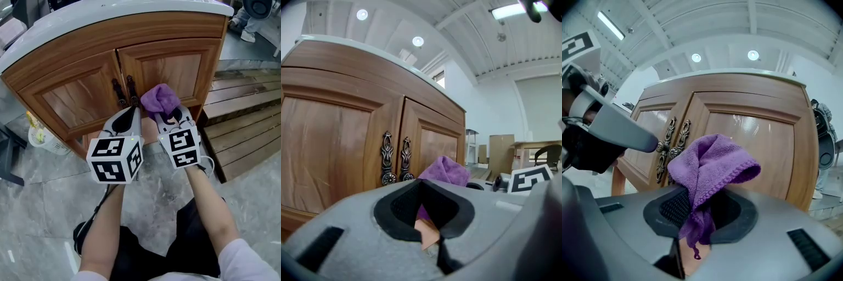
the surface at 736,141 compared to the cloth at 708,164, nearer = the cloth at 708,164
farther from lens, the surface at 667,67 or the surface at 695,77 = the surface at 667,67
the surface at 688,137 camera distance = 15.6 centimeters
